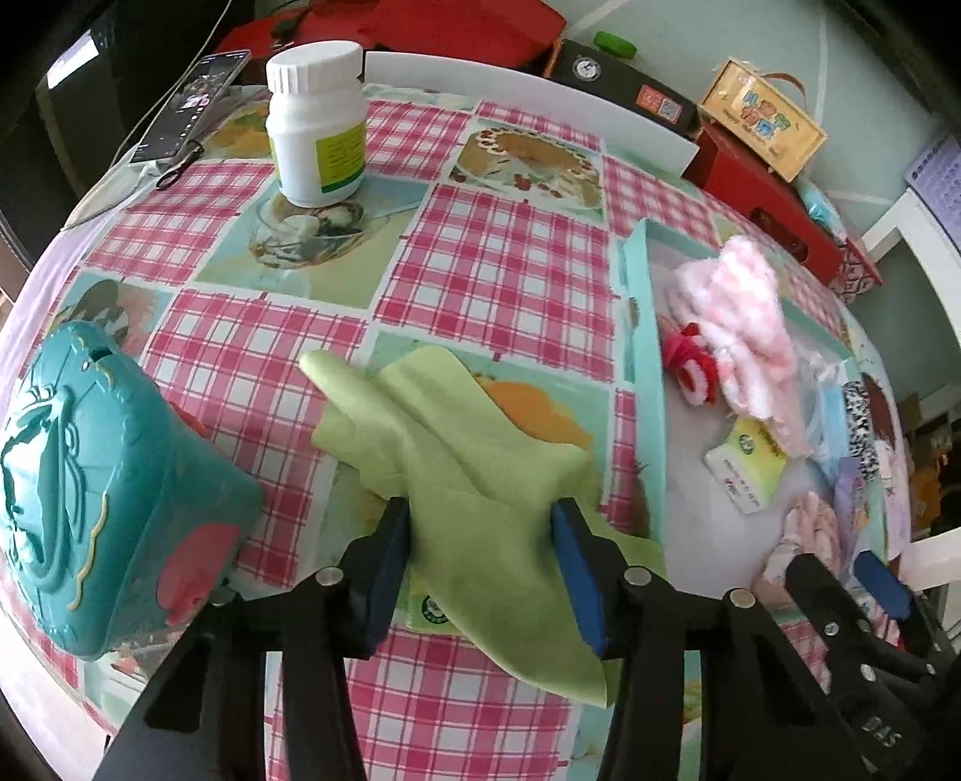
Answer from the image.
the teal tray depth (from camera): 16.8 cm
